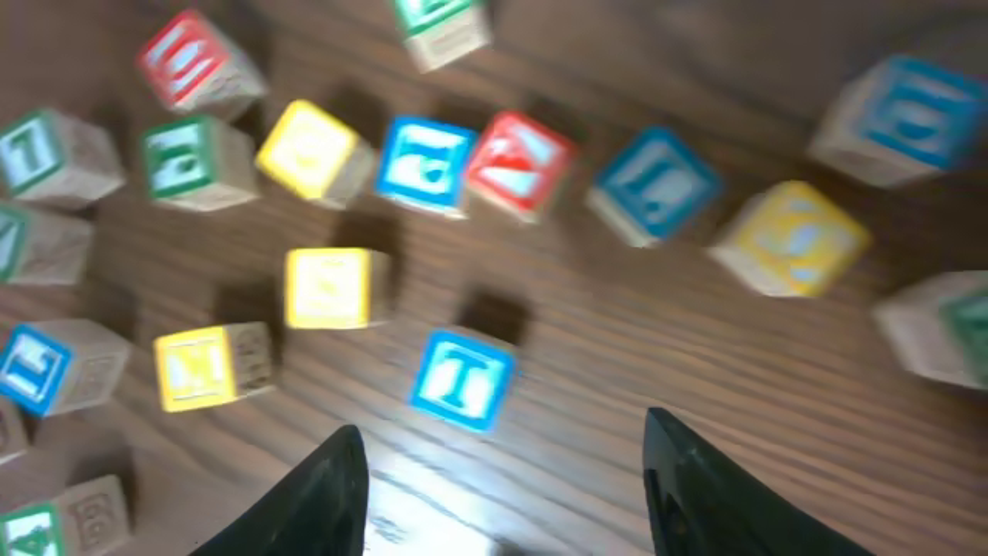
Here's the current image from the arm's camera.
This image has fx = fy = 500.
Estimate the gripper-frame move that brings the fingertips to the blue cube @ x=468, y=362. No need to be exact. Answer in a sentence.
In the gripper's own frame, the offset from the fingertips to the blue cube @ x=468, y=362 is 1 cm left, 3 cm down and 8 cm forward.
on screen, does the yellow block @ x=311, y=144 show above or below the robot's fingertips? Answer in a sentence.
In the picture, the yellow block @ x=311, y=144 is above the robot's fingertips.
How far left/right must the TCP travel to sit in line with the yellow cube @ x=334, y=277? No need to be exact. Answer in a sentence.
For the fingers to line up with the yellow cube @ x=334, y=277, the hand should shift 6 cm left.
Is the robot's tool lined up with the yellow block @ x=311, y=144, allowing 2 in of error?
nope
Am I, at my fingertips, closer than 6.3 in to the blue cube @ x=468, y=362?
yep
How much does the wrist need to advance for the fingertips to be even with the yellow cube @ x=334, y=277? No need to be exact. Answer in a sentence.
Projected onto the approach axis, the distance from the fingertips to the yellow cube @ x=334, y=277 comes to 10 cm.
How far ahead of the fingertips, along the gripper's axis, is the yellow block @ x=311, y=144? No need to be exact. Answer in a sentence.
Along where the gripper points, the separation between its tips and the yellow block @ x=311, y=144 is 12 cm.
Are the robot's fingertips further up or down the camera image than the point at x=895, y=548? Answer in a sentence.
In the camera image, the robot's fingertips appear further up.
